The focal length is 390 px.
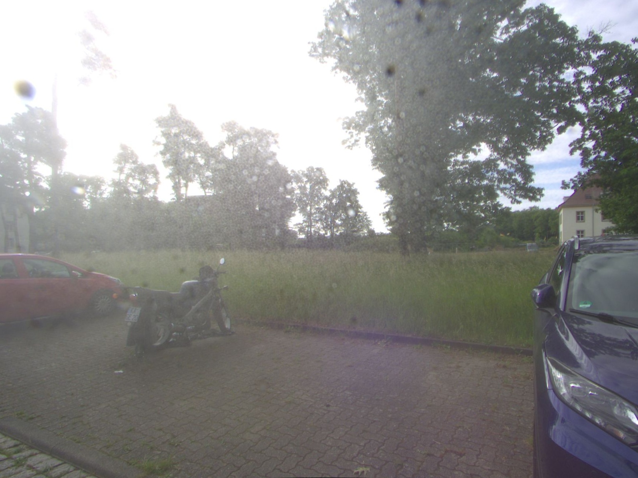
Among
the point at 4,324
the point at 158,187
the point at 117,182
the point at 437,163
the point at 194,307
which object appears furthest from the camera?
the point at 117,182

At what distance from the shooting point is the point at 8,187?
232 feet

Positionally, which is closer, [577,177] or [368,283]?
[368,283]

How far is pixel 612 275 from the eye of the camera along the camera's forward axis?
3.09 meters

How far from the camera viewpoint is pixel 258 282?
28.2ft

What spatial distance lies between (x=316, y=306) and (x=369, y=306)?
103 centimetres

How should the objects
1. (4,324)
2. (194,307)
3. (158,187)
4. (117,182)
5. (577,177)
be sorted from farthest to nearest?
(117,182) > (158,187) > (577,177) > (4,324) > (194,307)

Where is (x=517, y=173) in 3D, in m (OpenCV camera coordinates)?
(12.84, -4.11, 25.35)

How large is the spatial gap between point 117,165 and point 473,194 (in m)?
70.2

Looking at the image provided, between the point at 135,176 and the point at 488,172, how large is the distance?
68446 millimetres

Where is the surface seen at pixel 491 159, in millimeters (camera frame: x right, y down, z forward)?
(11496, -5085, 26197)

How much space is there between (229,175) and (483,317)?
54527mm

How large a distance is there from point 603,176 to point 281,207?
39.1 metres

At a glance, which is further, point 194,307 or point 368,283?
point 368,283

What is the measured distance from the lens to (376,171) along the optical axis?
3222cm

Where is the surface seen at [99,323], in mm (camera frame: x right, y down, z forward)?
(-4496, 1666, 8031)

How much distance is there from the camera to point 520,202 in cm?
2683

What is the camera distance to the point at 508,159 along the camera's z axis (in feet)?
84.4

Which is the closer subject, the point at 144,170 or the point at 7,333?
the point at 7,333

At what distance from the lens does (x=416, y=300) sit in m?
6.89

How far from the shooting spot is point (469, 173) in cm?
2856

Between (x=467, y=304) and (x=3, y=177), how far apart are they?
8634cm

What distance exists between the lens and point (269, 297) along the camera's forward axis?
8.19 metres
